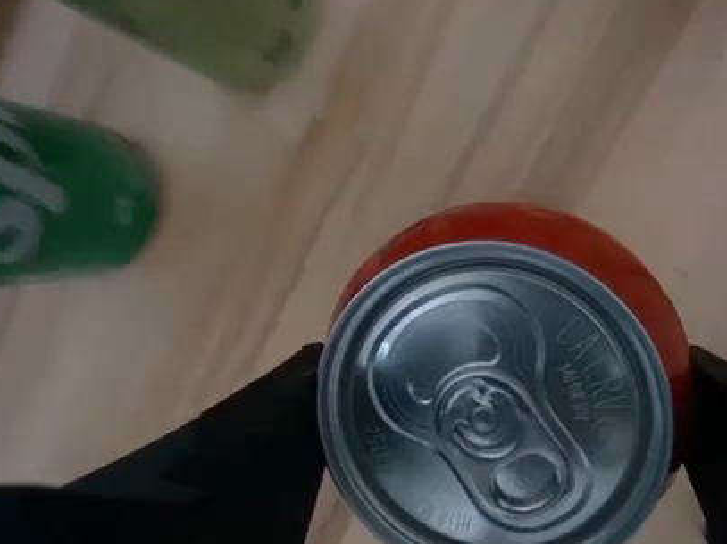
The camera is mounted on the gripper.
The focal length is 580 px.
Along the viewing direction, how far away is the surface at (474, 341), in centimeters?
I'd say 8.3 cm.

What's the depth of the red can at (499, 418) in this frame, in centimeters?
Around 8.4 cm.

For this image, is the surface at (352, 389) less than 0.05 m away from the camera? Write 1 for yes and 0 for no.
0

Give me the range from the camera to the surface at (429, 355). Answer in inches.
Roughly 3.4 in.

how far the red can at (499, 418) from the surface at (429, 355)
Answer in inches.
~0.5 in

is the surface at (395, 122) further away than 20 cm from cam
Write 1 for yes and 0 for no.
1

